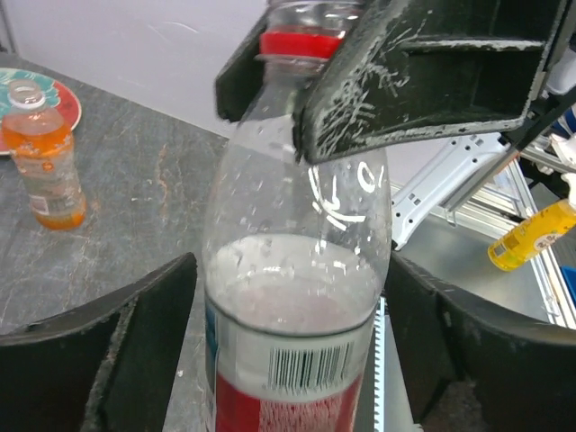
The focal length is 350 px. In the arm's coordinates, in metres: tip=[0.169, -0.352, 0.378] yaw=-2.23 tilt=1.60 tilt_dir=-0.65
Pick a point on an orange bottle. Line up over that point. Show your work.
Orange bottle: at (49, 162)
Spot straight below the gripper: (289, 261)
Error right in the picture ≈ -0.227 m
Error up in the picture ≈ 0.226 m
Picture right, in the arm's axes = (cos(yaw), sin(yaw)) = (cos(-2.23), sin(-2.23)) = (-0.612, -0.790)
Picture up, in the arm's axes = (-sin(yaw), cos(yaw)) = (0.790, -0.612)
Move = error right × picture right + error up × picture up = -0.227 × (-0.612, -0.790) + 0.226 × (0.790, -0.612) = (0.317, 0.041) m
Target = tip + move = (0.169, -0.352) + (0.317, 0.041) = (0.486, -0.311) m
Length of the move = √(0.317² + 0.041²) = 0.320 m
Already lined up (within 0.02 m)? 0.320 ≥ 0.02, so no
